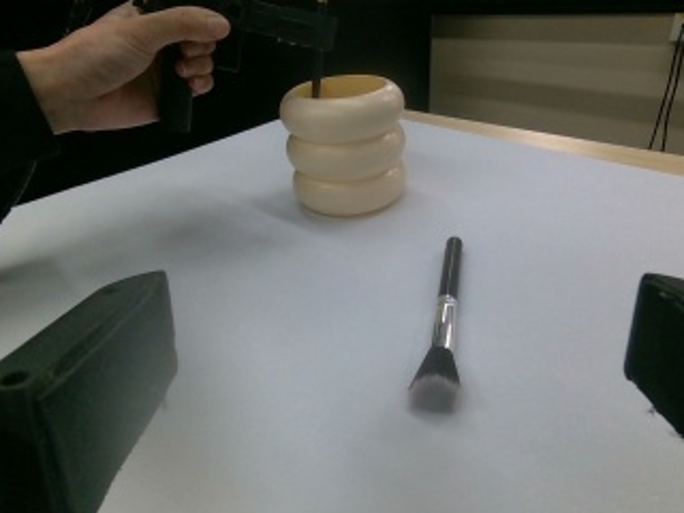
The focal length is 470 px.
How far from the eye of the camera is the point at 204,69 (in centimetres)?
34.3

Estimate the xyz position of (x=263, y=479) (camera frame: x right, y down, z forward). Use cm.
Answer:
(-3.4, 9.7, 20.3)

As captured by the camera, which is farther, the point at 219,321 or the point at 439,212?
the point at 439,212

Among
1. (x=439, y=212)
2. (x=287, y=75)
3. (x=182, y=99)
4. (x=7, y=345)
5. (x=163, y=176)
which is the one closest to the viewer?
(x=7, y=345)

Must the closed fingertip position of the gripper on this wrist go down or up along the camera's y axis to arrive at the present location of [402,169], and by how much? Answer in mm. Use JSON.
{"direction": "up", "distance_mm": 82}

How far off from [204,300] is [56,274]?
0.142 meters

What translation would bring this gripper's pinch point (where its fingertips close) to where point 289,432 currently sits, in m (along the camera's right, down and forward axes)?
(-0.037, 0.077, 0.109)

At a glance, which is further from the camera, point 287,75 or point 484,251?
point 287,75

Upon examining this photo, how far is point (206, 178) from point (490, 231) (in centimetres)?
31.6

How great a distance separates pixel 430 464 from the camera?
19.8cm

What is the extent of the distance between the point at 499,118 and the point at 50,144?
1.577 metres

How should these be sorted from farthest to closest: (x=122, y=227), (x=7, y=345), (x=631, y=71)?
(x=631, y=71)
(x=122, y=227)
(x=7, y=345)

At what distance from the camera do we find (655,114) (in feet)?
4.267

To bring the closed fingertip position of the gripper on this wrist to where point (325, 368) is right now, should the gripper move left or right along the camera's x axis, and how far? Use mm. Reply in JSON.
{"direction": "left", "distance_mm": 21}

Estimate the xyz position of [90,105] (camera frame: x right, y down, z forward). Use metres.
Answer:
(-0.175, -0.106, 0.329)

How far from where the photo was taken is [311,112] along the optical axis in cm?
35.1

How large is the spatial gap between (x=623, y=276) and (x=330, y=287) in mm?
188

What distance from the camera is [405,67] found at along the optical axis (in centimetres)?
138.0

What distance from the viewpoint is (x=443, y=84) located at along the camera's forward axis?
5.692 ft

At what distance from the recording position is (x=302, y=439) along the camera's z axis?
0.713 ft

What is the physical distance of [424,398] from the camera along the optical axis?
22.8 centimetres

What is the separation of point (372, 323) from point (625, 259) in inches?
6.92

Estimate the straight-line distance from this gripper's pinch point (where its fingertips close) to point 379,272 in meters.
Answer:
0.212

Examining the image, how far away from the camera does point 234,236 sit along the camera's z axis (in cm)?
39.2

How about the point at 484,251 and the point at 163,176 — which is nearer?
the point at 484,251

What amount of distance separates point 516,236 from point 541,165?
14.0 centimetres

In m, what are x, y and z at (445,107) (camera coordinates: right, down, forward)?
(0.401, -0.573, 1.775)
